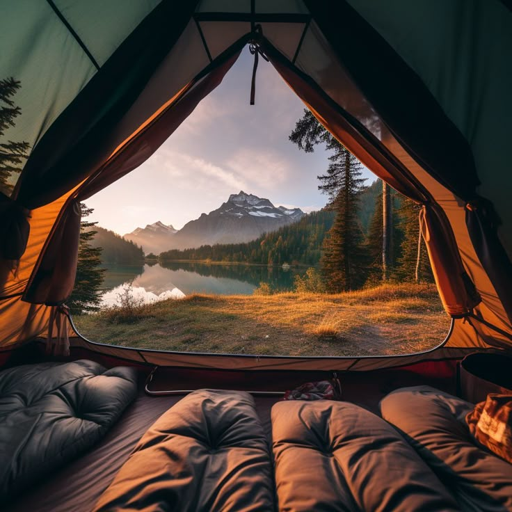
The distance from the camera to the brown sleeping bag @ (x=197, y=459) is 35 inches.
